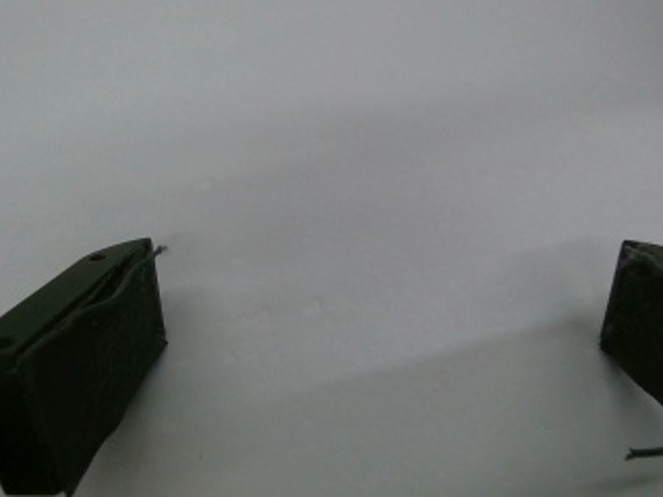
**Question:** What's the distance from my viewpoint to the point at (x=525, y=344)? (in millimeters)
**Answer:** It's about 84 millimeters away.

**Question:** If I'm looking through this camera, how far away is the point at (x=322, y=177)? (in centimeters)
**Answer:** Looks like 11.3 centimeters.

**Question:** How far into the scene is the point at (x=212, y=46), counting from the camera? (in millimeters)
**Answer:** Its depth is about 132 millimeters.

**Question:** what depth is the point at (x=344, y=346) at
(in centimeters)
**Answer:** Depth: 9.4 centimeters.

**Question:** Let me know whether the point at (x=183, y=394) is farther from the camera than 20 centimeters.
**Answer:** No.

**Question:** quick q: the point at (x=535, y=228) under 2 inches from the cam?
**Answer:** No.

